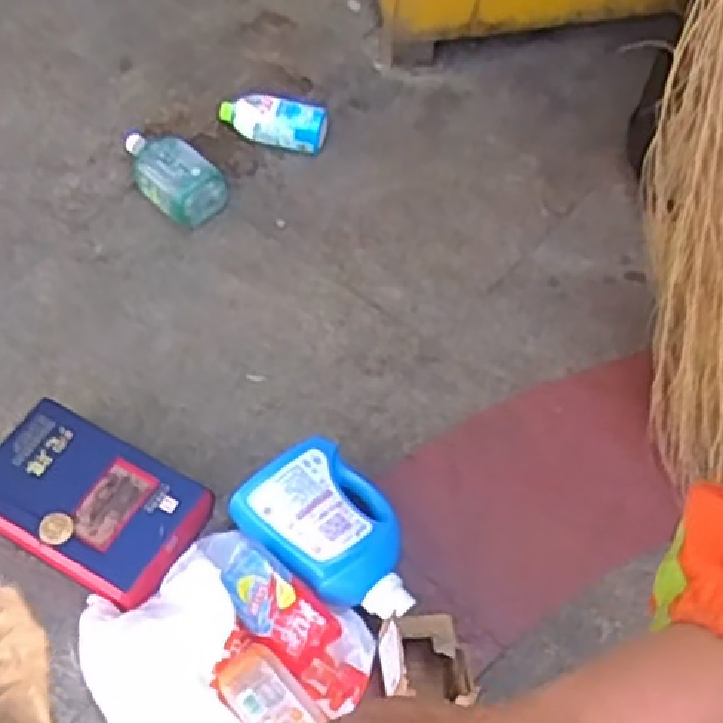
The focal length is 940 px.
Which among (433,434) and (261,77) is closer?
(433,434)

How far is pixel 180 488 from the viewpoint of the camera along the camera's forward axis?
125.6 centimetres

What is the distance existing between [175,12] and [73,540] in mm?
1190

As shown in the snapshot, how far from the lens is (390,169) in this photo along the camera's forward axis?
1.71m

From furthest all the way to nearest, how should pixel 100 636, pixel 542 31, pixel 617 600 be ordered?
1. pixel 542 31
2. pixel 617 600
3. pixel 100 636

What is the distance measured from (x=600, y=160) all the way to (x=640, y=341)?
402mm

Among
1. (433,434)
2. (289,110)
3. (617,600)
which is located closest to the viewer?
(617,600)

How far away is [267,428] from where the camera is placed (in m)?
1.43

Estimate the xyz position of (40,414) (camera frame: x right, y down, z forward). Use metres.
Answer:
(-0.456, 0.074, 1.304)

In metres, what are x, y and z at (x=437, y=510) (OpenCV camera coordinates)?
(0.110, 0.221, 1.388)

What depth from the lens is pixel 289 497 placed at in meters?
1.27

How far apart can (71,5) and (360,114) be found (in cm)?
63.0

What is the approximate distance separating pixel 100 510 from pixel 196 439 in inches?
8.42

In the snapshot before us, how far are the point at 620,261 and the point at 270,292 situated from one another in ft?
1.95

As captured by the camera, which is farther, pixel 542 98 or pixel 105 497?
pixel 542 98

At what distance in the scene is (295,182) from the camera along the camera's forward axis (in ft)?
5.65

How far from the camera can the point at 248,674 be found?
1.09 m

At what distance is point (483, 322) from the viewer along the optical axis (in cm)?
156.9

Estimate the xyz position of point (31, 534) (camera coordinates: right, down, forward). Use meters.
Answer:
(-0.435, 0.226, 1.191)

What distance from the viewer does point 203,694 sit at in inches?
44.13

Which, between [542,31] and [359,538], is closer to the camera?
[359,538]

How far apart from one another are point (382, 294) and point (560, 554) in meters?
0.51

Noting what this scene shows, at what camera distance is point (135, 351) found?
149.2 cm
